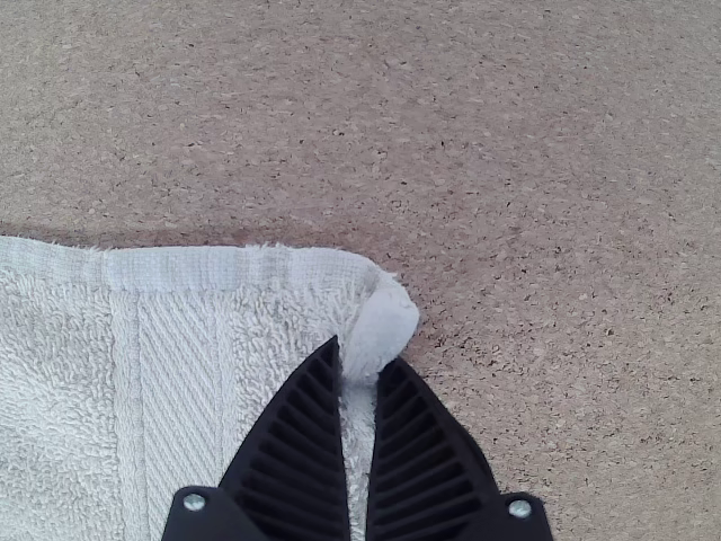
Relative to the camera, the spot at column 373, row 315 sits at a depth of 12.3 cm.
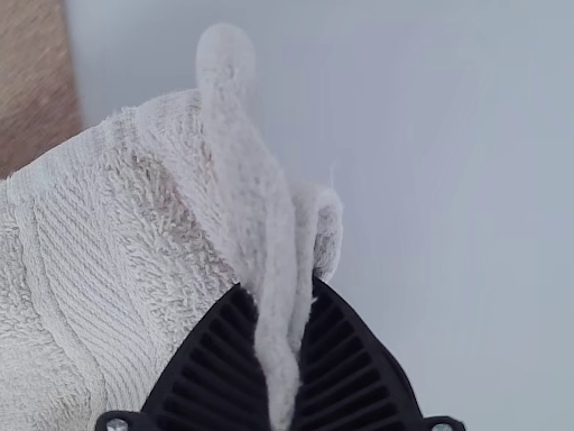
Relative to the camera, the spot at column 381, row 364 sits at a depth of 10.9 cm.
